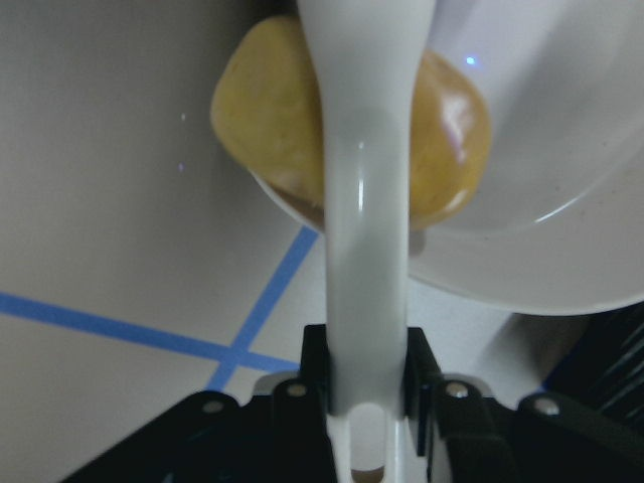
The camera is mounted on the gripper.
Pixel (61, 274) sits 7.6 inches from the camera.
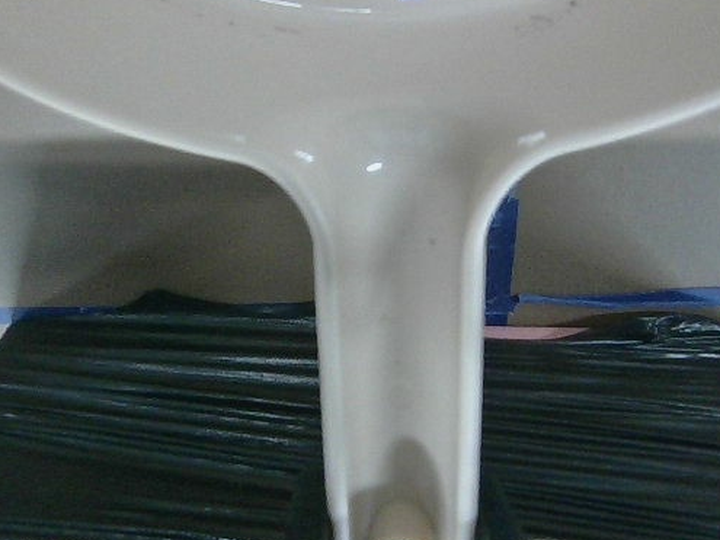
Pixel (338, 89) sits 6.0 inches from the camera.
